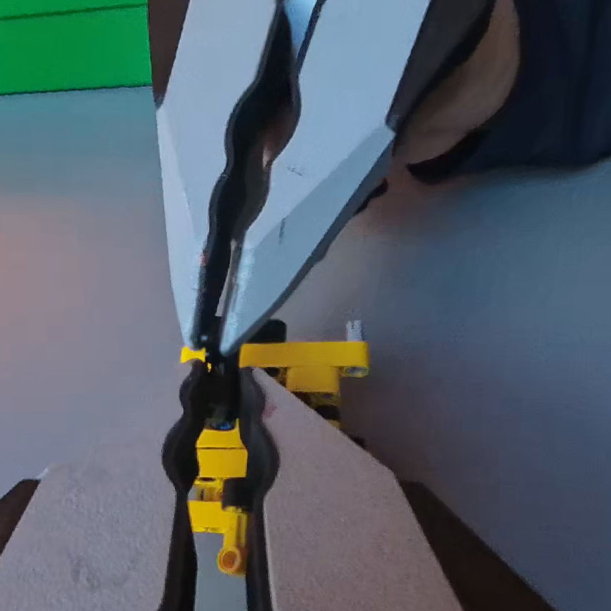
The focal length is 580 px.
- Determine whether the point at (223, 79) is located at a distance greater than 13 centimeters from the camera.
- yes
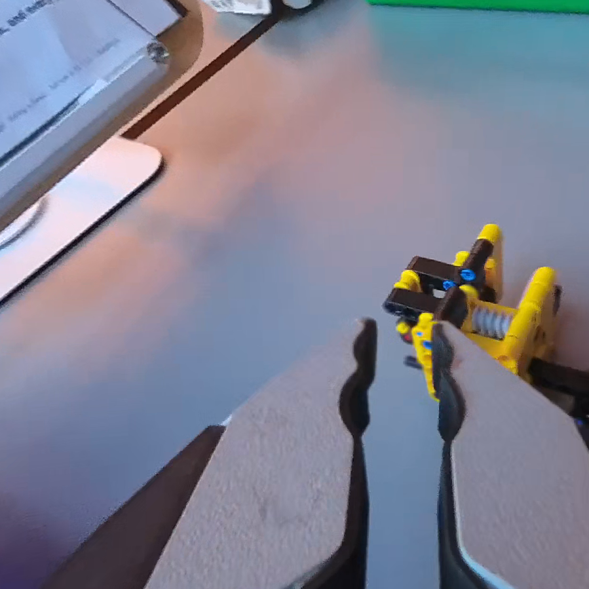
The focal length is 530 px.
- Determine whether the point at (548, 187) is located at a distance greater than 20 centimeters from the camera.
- yes
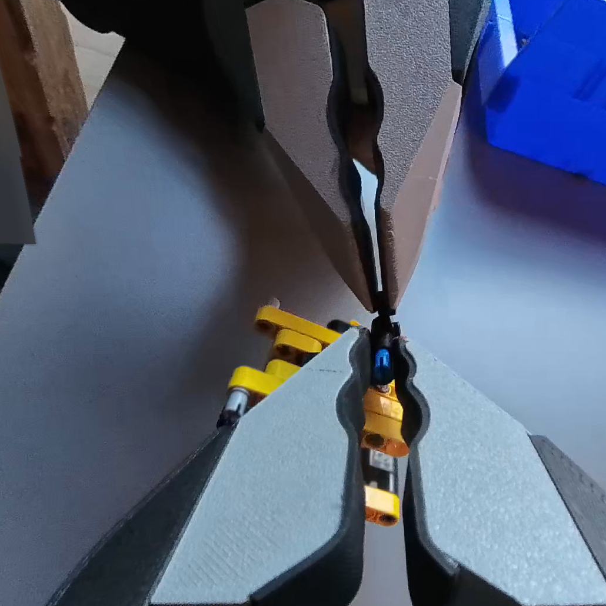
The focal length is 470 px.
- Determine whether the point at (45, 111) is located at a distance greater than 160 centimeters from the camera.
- no
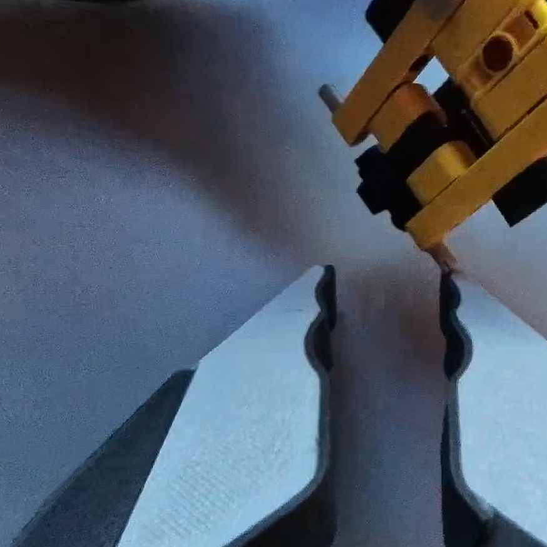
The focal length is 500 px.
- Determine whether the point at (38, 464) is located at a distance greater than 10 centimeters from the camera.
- yes
